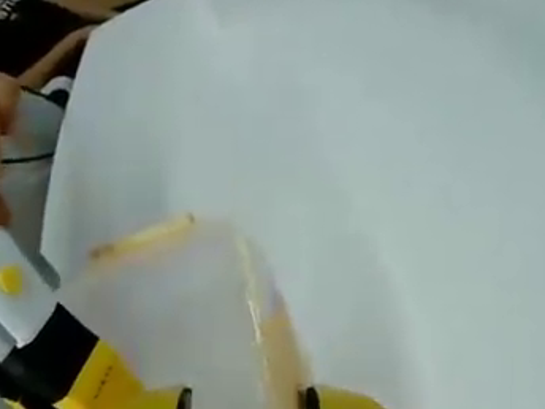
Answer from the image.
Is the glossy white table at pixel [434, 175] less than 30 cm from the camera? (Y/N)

Y.

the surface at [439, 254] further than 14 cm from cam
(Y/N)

Y.

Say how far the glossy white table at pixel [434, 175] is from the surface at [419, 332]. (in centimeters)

10.9 cm.

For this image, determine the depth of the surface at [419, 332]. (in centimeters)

17.2 cm.

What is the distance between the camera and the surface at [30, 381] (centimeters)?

6.7 cm.

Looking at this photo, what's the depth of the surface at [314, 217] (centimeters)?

22.2 cm.

